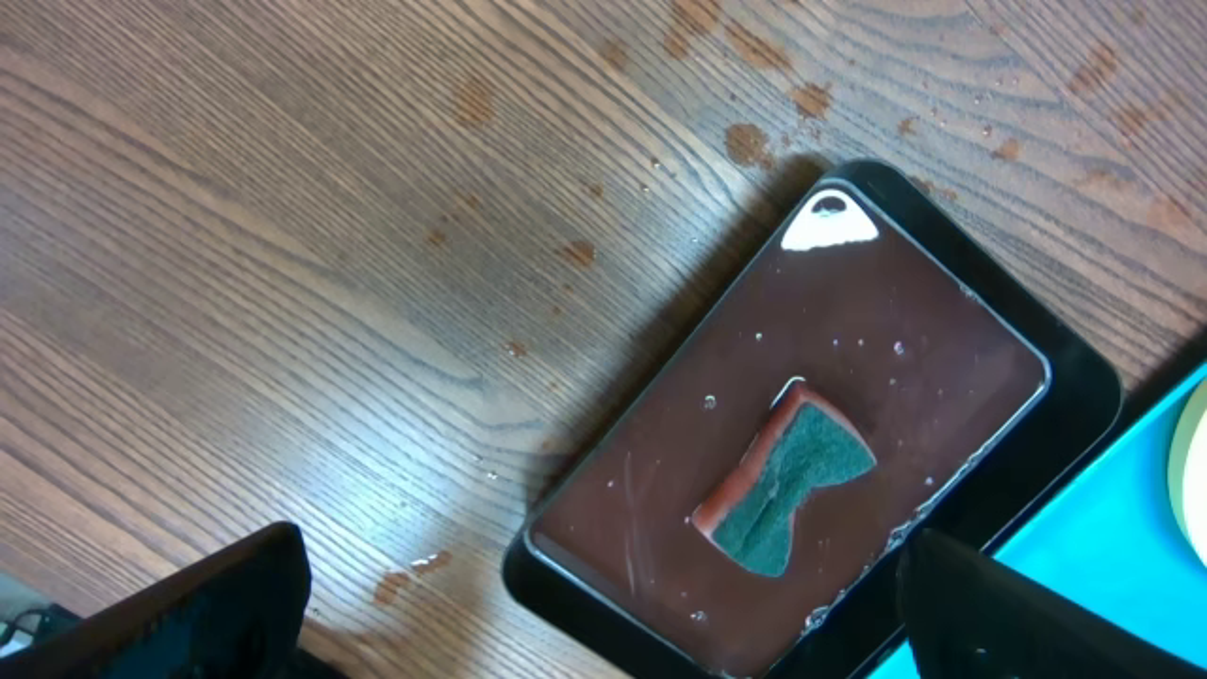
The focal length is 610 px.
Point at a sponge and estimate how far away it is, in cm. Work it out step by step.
Location: (806, 453)
Edge pixels: (724, 552), (840, 414)
Size in pixels = √((840 - 724)² + (552 - 414)²) = 180 px
Real size ≈ 9.5 cm
Distance = focal length · real size / size in pixels = 610 · 9.5 / 180 = 32.2 cm
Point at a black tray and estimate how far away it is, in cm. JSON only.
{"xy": [1058, 430], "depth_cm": 30.5}
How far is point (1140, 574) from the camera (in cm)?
34.8
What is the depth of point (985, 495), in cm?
31.8
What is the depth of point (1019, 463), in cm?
31.3
